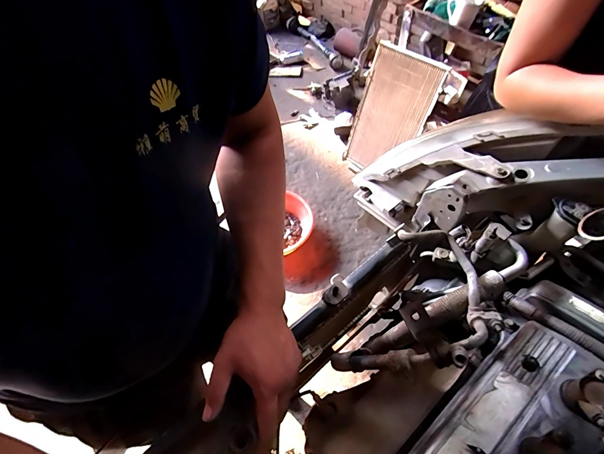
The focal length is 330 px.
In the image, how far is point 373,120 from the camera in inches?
64.16

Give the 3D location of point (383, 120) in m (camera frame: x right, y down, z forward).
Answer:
(0.391, -0.510, 1.596)

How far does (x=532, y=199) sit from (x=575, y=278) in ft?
0.54

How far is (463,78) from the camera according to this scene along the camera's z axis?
4.848ft

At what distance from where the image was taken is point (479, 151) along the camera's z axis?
555 millimetres

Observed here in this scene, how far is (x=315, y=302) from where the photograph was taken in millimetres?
1460

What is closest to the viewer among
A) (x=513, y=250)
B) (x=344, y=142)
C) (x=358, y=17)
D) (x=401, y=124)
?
(x=513, y=250)

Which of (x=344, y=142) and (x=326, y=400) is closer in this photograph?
(x=326, y=400)

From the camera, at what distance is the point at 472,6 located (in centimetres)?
115.8

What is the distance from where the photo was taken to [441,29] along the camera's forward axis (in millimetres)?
1279

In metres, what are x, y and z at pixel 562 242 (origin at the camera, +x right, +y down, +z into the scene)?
(0.398, 0.024, 0.508)

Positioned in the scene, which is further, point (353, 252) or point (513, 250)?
point (353, 252)

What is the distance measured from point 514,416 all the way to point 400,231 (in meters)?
0.25

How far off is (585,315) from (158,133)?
53.2cm

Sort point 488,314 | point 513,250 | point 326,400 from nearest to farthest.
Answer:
point 488,314
point 513,250
point 326,400

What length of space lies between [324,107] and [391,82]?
733 millimetres

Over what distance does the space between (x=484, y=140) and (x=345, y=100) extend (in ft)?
5.69

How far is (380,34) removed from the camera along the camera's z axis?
218.1 cm

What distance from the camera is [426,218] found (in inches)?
24.15

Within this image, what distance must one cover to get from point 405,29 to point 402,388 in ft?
4.64

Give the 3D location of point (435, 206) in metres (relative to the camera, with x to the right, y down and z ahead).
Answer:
(0.231, -0.035, 0.578)

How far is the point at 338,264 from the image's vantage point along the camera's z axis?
1.55m

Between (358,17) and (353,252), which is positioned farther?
(358,17)
